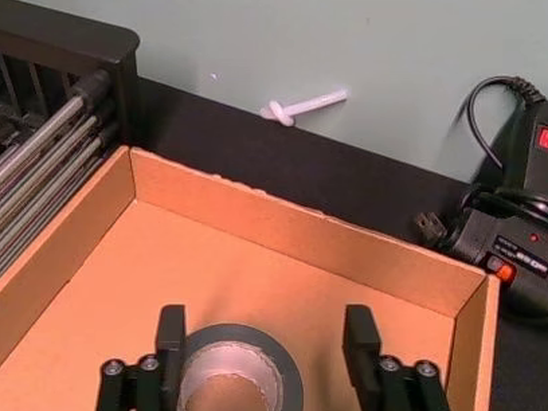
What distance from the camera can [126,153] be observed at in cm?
28.4

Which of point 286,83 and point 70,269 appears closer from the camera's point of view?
point 70,269

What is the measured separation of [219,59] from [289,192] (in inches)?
4.55

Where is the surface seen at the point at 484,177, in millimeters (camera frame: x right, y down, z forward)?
(135, -18, 345)

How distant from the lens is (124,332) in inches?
10.06

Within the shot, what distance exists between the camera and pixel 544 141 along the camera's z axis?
27.4cm

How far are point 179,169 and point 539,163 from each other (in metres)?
0.185

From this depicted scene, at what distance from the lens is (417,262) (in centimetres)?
26.0

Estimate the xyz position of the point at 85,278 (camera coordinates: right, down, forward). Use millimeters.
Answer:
(-98, 38, 274)

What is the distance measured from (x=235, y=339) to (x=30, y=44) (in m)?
0.188

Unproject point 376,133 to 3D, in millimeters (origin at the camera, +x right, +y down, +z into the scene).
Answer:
(69, -49, 359)

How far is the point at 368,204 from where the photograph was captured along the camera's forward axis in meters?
0.324

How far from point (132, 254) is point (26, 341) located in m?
0.067

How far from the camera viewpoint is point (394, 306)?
27.8 cm

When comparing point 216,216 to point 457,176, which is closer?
point 216,216

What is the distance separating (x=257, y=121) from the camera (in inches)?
14.59

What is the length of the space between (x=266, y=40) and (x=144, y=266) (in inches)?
6.58

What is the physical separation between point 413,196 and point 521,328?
0.095 meters

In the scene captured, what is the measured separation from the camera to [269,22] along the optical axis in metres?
0.333

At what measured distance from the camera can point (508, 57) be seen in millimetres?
289

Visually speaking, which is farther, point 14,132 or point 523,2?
point 14,132

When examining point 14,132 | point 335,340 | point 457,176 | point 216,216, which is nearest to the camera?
point 335,340

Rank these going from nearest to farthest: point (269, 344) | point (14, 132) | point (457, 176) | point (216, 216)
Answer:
point (269, 344)
point (216, 216)
point (14, 132)
point (457, 176)
